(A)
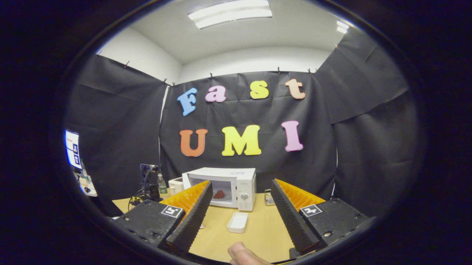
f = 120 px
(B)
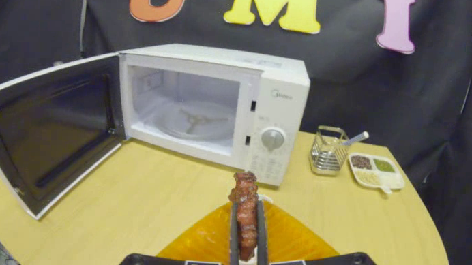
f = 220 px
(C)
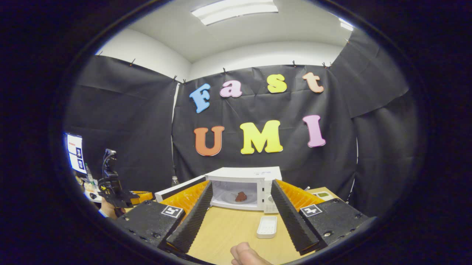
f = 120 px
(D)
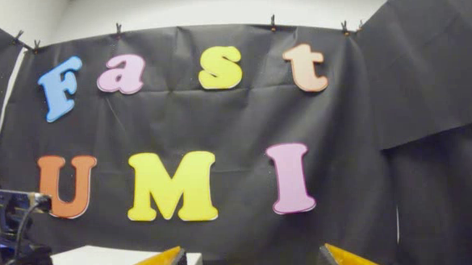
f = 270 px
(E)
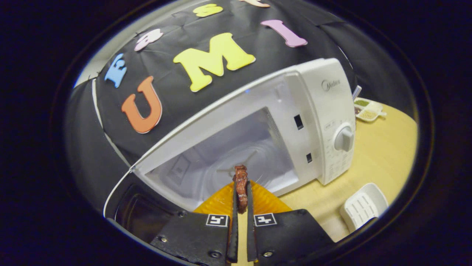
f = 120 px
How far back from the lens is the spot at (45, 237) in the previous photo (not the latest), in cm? roughly 79.8cm
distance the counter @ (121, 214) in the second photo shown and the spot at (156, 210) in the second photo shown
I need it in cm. roughly 6.1cm
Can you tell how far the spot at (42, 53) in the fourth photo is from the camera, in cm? roughly 110.5cm
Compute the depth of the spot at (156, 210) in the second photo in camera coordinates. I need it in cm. roughly 32.9cm
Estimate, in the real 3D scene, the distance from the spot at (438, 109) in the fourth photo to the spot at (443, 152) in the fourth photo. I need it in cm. roughly 17.7cm
